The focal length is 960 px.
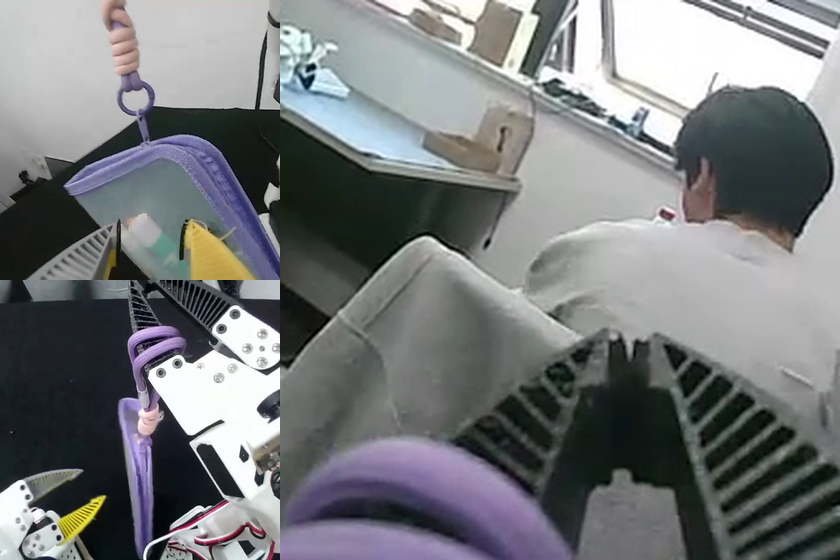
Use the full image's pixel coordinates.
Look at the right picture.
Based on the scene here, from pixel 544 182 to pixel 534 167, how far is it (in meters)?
0.060

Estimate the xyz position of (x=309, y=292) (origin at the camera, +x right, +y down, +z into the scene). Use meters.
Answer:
(-0.656, 0.027, 2.695)

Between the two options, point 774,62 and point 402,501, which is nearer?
point 402,501

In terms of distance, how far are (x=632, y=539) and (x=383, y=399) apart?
0.224 m

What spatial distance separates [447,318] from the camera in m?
0.787

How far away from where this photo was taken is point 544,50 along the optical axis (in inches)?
107.65

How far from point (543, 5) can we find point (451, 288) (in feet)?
6.911

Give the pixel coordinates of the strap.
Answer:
(395, 535)

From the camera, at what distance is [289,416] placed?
80.2 centimetres

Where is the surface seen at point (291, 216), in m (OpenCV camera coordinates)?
(-0.713, -0.178, 2.725)

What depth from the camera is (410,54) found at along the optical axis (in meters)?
2.958

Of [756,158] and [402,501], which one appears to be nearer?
[402,501]

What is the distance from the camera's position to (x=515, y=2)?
2.796m

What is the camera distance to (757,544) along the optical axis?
9.5 cm

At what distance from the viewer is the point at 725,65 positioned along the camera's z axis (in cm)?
238.5

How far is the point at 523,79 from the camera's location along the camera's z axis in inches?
108.13

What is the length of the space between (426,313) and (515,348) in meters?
0.077
